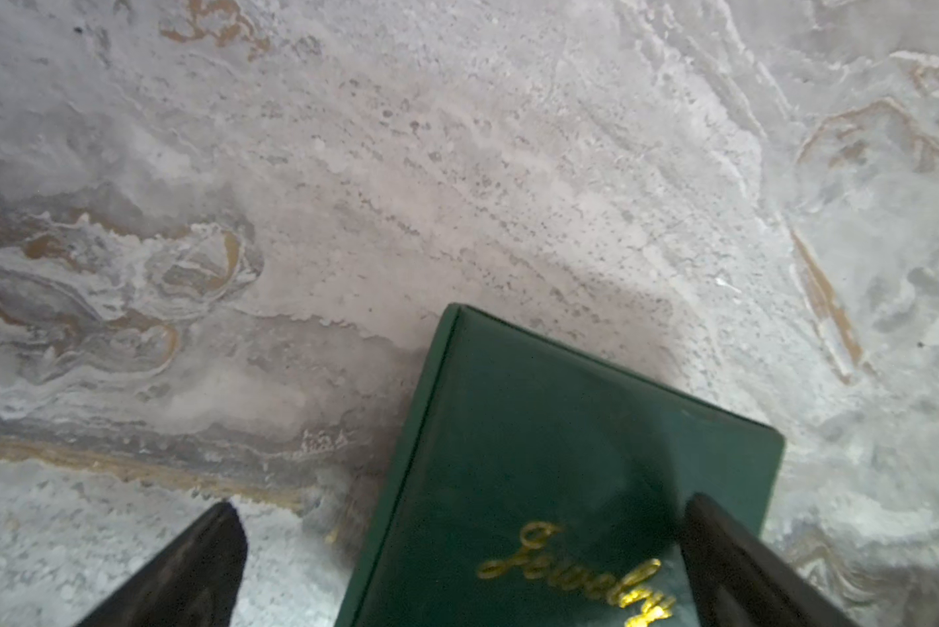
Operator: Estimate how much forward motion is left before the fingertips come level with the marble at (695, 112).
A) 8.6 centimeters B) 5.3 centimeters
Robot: A) 8.6 centimeters
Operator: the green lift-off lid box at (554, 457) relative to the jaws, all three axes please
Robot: right: 1.9 centimeters, up: 1.3 centimeters, forward: 0.3 centimeters
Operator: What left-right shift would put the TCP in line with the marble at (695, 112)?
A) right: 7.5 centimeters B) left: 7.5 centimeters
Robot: A) right: 7.5 centimeters
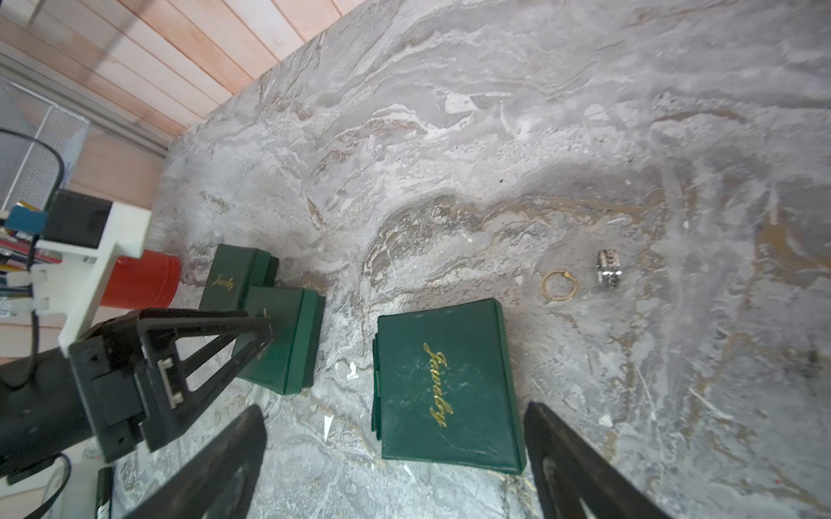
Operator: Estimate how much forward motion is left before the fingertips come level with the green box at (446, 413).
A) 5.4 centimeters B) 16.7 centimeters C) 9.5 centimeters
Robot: A) 5.4 centimeters
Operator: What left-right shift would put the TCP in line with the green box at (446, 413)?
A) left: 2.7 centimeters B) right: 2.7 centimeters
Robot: B) right: 2.7 centimeters
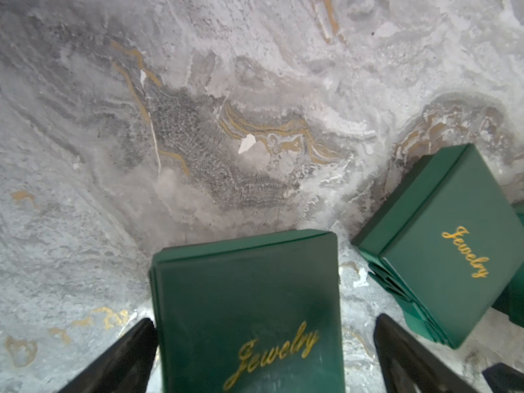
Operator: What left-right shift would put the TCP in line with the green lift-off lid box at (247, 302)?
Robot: left: 0.7 centimeters
